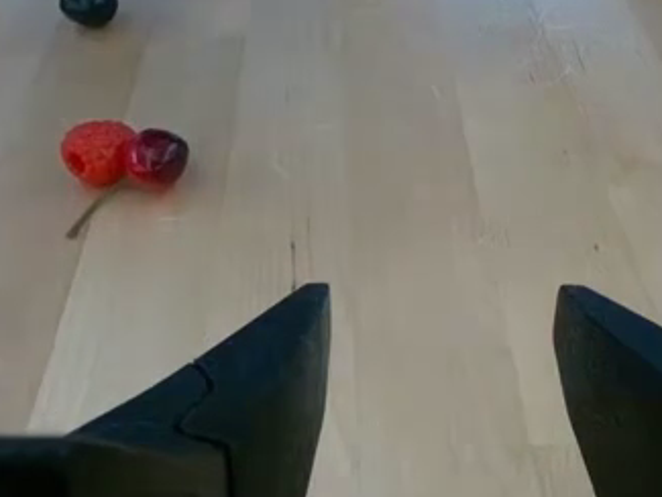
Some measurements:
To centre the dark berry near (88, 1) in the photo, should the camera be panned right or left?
left
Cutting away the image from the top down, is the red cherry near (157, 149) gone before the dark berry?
no
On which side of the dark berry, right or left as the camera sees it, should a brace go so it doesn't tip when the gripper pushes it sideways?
left
